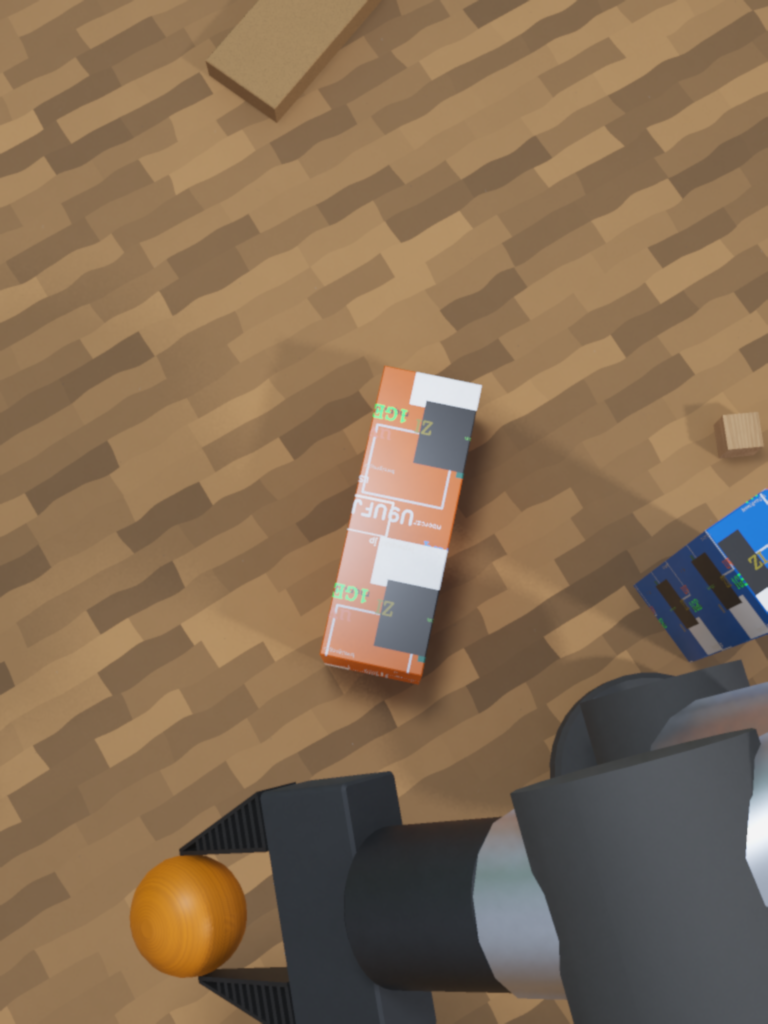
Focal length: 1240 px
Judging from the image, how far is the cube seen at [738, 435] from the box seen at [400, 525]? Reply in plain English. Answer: They're about 26.7cm apart.
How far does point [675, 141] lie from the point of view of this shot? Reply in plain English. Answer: Looks like 98.8cm.
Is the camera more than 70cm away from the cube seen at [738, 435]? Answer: yes
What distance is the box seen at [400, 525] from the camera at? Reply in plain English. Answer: The box seen at [400, 525] sits about 84.2cm away.
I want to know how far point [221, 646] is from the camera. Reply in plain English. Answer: 90.4cm.
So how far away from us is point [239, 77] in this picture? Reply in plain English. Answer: 97.5cm from the camera.
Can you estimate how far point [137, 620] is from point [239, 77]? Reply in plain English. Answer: Just about 43.3cm.
